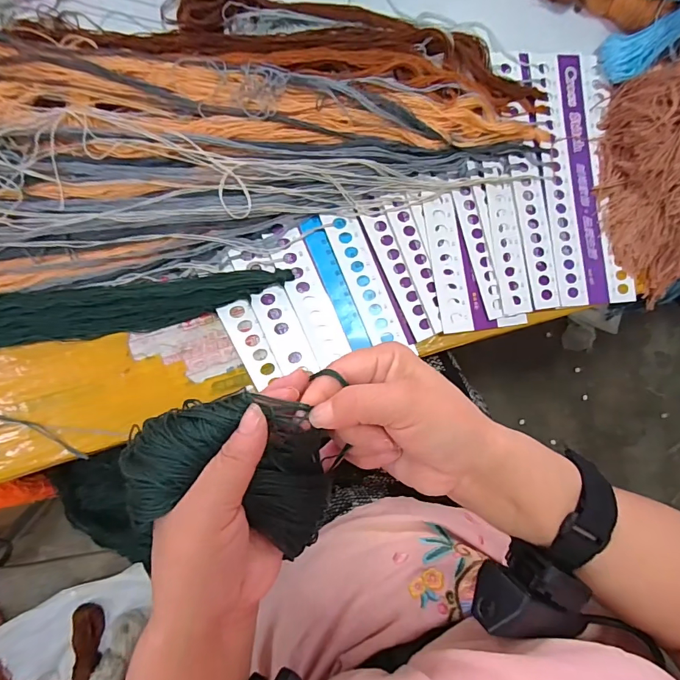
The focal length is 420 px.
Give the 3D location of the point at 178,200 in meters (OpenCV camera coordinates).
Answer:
(-0.123, -0.106, 0.346)

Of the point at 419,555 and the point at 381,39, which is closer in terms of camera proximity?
the point at 419,555

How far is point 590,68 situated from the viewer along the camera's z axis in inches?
15.89

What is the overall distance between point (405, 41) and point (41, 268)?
1.161 feet

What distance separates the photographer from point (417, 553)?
311mm

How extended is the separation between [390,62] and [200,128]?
0.17m

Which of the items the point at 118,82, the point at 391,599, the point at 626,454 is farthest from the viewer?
the point at 626,454

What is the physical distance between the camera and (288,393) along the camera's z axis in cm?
21.6

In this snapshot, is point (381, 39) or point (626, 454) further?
point (626, 454)

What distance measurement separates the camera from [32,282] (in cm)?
34.7

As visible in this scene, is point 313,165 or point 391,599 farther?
point 313,165

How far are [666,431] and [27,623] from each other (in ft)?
4.83

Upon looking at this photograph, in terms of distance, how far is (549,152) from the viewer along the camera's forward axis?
15.49 inches

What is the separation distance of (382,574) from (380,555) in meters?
0.01

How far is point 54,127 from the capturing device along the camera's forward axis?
1.099 feet

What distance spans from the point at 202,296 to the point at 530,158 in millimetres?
317

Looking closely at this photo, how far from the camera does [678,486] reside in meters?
0.97

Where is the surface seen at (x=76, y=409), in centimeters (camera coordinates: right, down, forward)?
(-20.6, 5.7, 34.6)

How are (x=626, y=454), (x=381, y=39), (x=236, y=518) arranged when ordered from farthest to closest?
(x=626, y=454), (x=381, y=39), (x=236, y=518)

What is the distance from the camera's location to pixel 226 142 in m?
0.35

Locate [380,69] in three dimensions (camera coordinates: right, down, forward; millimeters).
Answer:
(36, -227, 375)

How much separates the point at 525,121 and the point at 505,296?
16.3cm

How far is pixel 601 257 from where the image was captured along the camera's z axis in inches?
15.42
